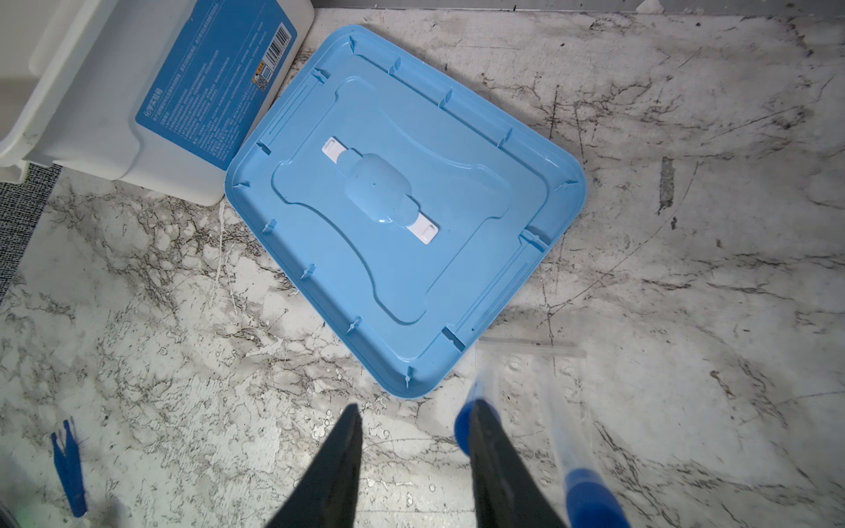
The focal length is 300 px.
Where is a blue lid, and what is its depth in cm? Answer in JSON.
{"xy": [403, 196], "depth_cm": 29.3}
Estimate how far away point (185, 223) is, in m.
0.38
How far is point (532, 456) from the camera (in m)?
0.23
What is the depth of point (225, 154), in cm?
34.3
